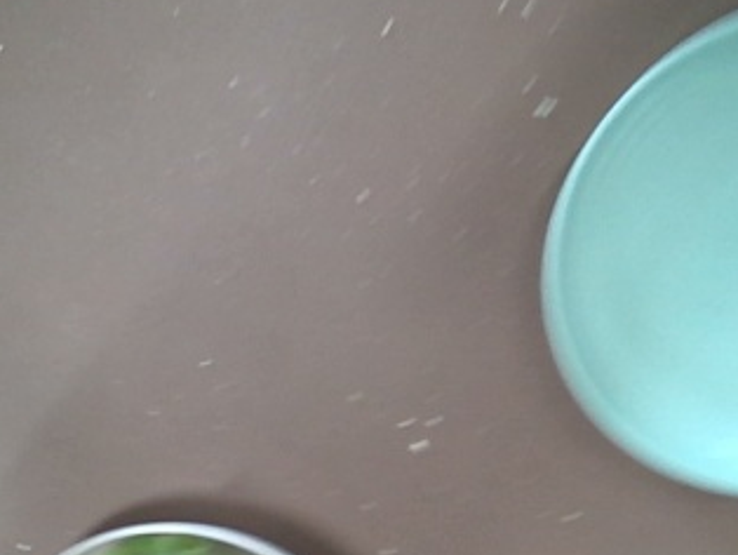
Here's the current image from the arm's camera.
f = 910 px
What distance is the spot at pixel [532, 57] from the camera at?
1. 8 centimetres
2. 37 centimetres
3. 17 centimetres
2. 37 centimetres

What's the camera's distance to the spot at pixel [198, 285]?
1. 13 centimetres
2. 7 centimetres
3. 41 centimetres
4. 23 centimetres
3. 41 centimetres

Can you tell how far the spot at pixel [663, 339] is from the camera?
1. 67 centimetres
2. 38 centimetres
2. 38 centimetres

